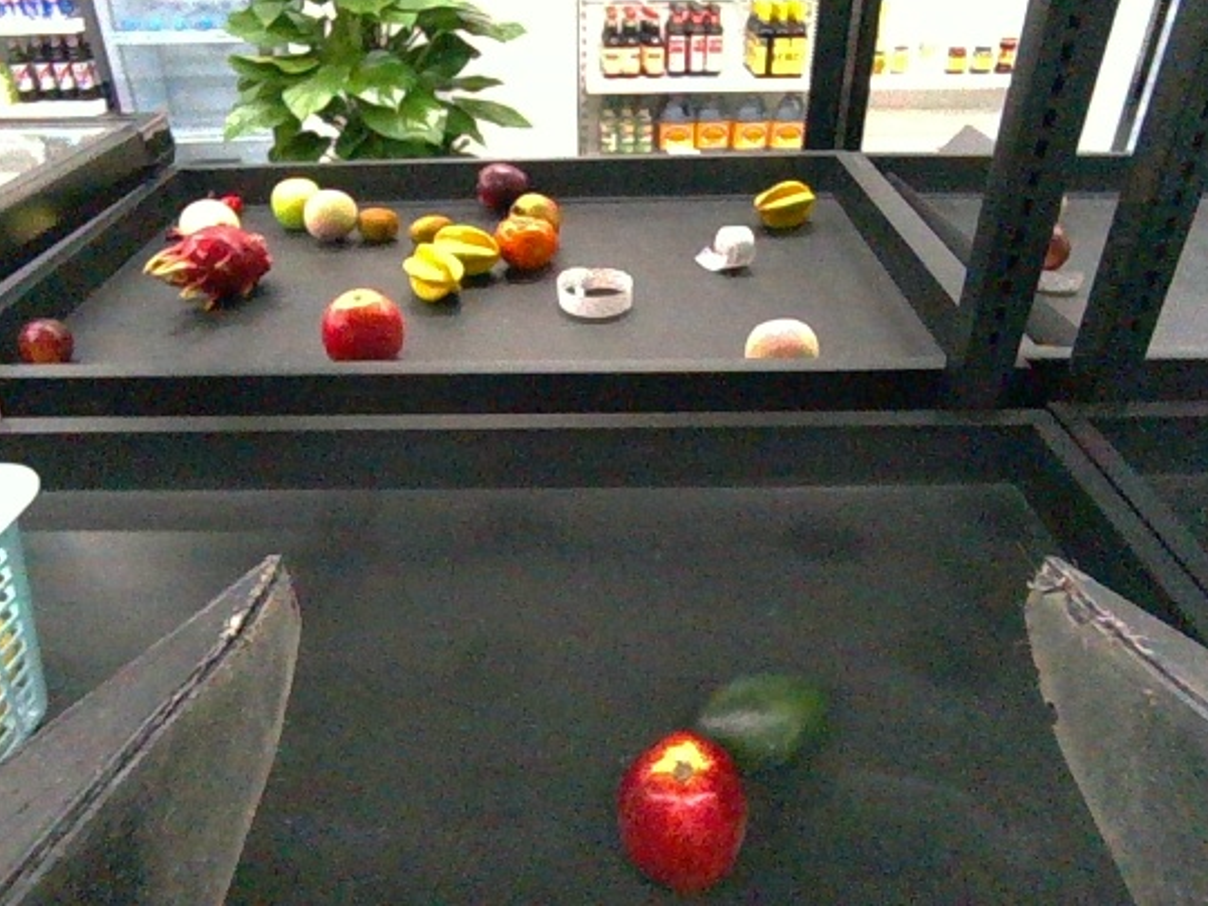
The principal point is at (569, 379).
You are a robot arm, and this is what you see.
Report x, y, z in centimeters for the red apple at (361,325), relative to the camera, with axes x forward, y left, z up.
Answer: (102.9, 24.0, 6.2)
